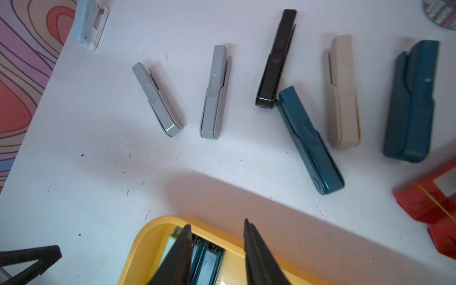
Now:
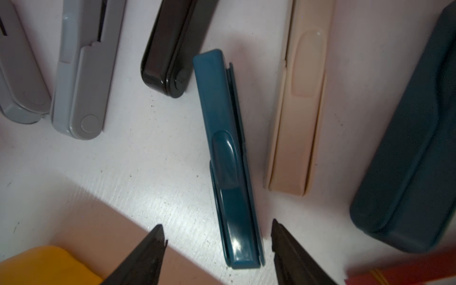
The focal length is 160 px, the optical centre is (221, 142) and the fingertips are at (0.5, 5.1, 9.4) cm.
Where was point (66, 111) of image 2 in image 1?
[212, 123]
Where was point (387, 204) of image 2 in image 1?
[400, 138]
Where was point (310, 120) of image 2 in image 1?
[354, 106]
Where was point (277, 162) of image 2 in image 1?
[342, 128]
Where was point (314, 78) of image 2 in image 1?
[350, 88]
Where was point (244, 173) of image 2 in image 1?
[320, 139]
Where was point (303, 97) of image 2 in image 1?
[348, 96]
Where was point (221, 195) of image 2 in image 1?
[311, 148]
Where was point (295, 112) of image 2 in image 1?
[345, 103]
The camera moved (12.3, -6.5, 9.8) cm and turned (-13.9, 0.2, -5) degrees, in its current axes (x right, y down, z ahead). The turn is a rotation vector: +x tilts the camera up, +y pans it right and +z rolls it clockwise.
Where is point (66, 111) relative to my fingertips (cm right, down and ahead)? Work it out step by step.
Match in image 1: (212, 123)
Lens distortion: small
With the camera's turn undone = (212, 123) rotated by (13.9, -0.2, 5) degrees = (214, 81)
Shift in x = 214 - 66 = 148 px
Pixels from centre = 214 - 221 = -7 px
Depth = (focal length * move right - pixels from centre * move ahead) / shift = (160 * 12.3 - (-7) * 9.8) / 148 = (1968 - (-68.6)) / 148 = 2036.6 / 148 = 13.8 cm
Right of the camera ~ -13.5 cm
Down from the camera ~ -2.5 cm
From the fingertips = (right, down, depth) - fingertips = (-13.5, -2.5, 13.8) - (0.5, 5.1, 9.4) = (-14.0, -7.6, 4.4) cm
Would the fingertips close on that exact spot? no
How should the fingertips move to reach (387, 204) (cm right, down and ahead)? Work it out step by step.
Match in image 1: (400, 138)
Lens distortion: small
With the camera's turn undone = (400, 138) rotated by (13.9, -0.2, 5) degrees = (404, 115)
Shift in y = 115 - 204 = -89 px
Pixels from centre = 115 - 142 = -27 px
Depth = (focal length * move down - pixels from centre * move ahead) / shift = (160 * (-6.5) - (-27) * 9.8) / (-89) = (-1040 - (-264.6)) / (-89) = -775.4 / (-89) = 8.7 cm
Right of the camera ~ 9.1 cm
Down from the camera ~ 3.2 cm
From the fingertips = (right, down, depth) - fingertips = (9.1, 3.2, 8.7) - (0.5, 5.1, 9.4) = (8.6, -1.9, -0.7) cm
Would the fingertips close on that exact spot? no
